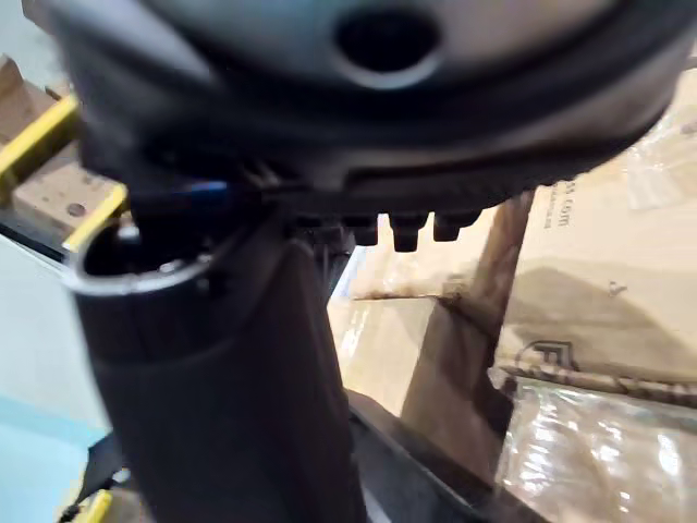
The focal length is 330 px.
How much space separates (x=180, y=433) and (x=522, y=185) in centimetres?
7.5

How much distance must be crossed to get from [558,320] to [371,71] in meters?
0.178

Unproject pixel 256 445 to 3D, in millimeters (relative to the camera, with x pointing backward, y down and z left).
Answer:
(-56, 30, 17)

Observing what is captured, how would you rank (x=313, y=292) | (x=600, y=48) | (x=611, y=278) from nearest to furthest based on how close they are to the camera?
(x=600, y=48) < (x=313, y=292) < (x=611, y=278)

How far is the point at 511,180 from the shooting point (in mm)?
62

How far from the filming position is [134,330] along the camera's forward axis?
4.9cm

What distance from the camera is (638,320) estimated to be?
0.151 meters

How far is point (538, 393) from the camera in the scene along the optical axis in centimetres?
16.9

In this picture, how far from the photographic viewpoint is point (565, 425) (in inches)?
5.98

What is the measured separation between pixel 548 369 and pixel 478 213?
0.120 m

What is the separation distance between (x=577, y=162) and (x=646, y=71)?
0.016 m

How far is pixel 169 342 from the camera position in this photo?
0.048m

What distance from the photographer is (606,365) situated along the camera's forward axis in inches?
5.91

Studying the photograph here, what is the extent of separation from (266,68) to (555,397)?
0.183 m

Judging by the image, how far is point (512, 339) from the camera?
0.640ft

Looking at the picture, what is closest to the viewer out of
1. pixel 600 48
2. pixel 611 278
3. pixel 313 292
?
pixel 600 48

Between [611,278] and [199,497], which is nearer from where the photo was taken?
[199,497]

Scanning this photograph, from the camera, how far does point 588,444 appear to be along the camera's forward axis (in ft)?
0.460

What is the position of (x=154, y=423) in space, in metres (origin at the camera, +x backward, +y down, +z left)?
(-0.054, 0.025, 0.033)

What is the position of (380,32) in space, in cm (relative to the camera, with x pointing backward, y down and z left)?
(-4.5, -3.2, -0.3)

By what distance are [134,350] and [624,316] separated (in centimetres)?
19.3

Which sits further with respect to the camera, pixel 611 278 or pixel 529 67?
pixel 611 278
